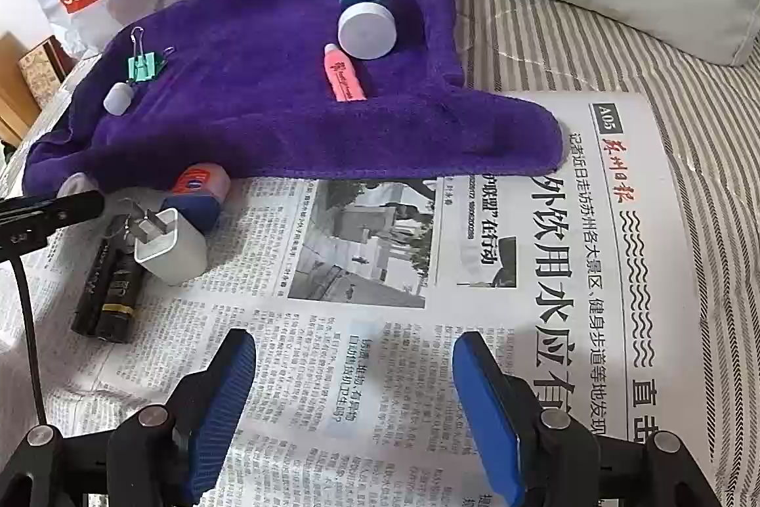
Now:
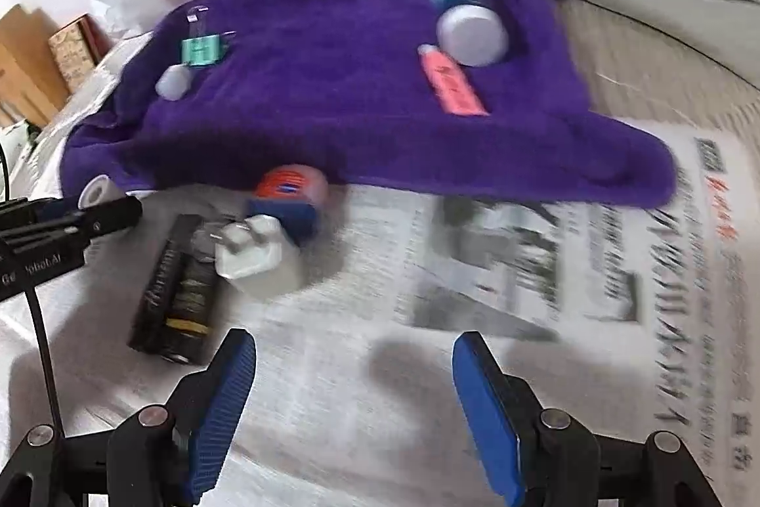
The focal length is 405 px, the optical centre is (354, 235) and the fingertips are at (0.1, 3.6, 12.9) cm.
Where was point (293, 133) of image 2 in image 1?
[208, 136]
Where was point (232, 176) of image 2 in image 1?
[163, 180]
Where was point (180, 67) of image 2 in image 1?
[123, 84]
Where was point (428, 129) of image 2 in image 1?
[312, 119]
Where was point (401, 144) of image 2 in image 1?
[288, 135]
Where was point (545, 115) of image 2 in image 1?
[413, 95]
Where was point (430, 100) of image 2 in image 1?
[327, 94]
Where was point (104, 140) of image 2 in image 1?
[57, 155]
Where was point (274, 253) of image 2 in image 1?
[172, 238]
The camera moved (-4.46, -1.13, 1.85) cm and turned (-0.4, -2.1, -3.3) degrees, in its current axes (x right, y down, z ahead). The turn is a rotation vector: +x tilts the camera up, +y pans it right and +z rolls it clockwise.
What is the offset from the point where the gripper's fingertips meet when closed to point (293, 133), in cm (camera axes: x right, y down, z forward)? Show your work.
In image 1: (208, 136)
Lens distortion: too large to triangulate
Depth by eye ≈ 18.1 cm
Right of the camera ≈ -2.8 cm
Down from the camera ≈ -4.7 cm
Offset = (right, down, depth) - fingertips = (-2.8, -4.7, 18.1) - (0.1, 3.6, 12.9) = (-2.9, -8.3, 5.2) cm
Between the fingers? no
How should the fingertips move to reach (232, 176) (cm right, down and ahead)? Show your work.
In image 1: (163, 180)
Lens distortion: too large to triangulate
Depth by eye ≈ 21.5 cm
Right of the camera ≈ -6.8 cm
Down from the camera ≈ -3.2 cm
Offset = (right, down, depth) - fingertips = (-6.8, -3.2, 21.5) - (0.1, 3.6, 12.9) = (-6.9, -6.8, 8.6) cm
Between the fingers? no
